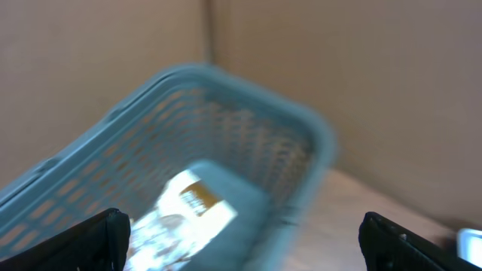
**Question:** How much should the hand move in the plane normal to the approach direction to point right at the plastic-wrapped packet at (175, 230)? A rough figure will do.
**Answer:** left: 13 cm; down: 32 cm

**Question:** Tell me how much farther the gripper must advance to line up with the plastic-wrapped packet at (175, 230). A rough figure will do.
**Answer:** 29 cm

